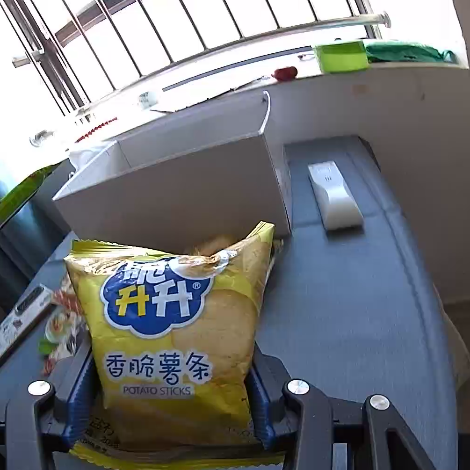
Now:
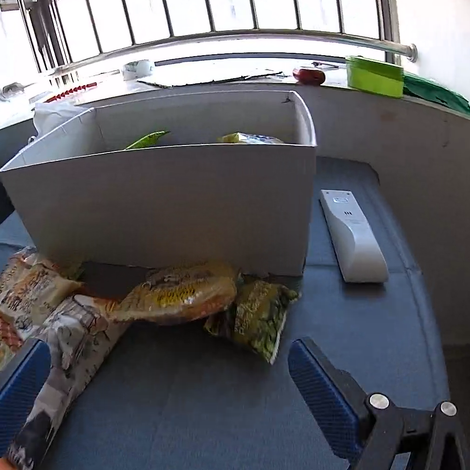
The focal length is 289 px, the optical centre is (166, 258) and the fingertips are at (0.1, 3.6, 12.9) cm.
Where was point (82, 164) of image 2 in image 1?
[111, 184]
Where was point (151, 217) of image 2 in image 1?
[167, 211]
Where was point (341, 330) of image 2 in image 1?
[326, 269]
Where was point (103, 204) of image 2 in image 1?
[133, 209]
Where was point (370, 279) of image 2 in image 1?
[346, 224]
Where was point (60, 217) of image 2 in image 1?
[105, 226]
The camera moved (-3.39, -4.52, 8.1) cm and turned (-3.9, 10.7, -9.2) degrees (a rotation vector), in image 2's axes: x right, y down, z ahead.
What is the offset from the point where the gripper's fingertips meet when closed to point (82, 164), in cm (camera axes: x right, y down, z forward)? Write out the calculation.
Match in image 1: (111, 184)
Lens distortion: small
With the camera's turn undone = (111, 184) rotated by (3.9, -10.7, 9.2) degrees = (66, 145)
Parallax in y = 145 − 164 = -19 px
Pixels from centre = 145 − 258 = -113 px
Depth = (focal length × move down − pixels from centre × move ahead) ÷ parallax = (289 × (-4.52) − (-113) × 8.1) ÷ (-19) = (-1306.28 − (-915.3)) ÷ (-19) = -390.98 ÷ (-19) = 20.6 cm
Right of the camera ≈ -6.4 cm
Down from the camera ≈ -7.2 cm
From the fingertips = (right, down, depth) − fingertips = (-6.4, -7.2, 20.6) − (0.1, 3.6, 12.9) = (-6.5, -10.8, 7.7) cm
Between the fingers? no
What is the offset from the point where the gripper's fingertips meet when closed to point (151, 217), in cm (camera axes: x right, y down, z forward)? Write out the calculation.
Match in image 1: (167, 211)
Lens distortion: small
With the camera's turn undone = (167, 211) rotated by (3.9, -10.7, 9.2) degrees = (122, 186)
Parallax in y = 186 − 217 = -31 px
Pixels from centre = 186 − 258 = -72 px
Depth = (focal length × move down − pixels from centre × move ahead) ÷ parallax = (289 × (-4.52) − (-72) × 8.1) ÷ (-31) = (-1306.28 − (-583.2)) ÷ (-31) = -723.08 ÷ (-31) = 23.3 cm
Right of the camera = (x − centre x) × depth ÷ focal length = (151 − 166) × 23.3 ÷ 289 = -1.2 cm
Down from the camera = (y − centre y) × depth ÷ focal length = (217 − 258) × 23.3 ÷ 289 = -3.3 cm
From the fingertips = (right, down, depth) − fingertips = (-1.2, -3.3, 23.3) − (0.1, 3.6, 12.9) = (-1.3, -6.9, 10.4) cm
Between the fingers? no
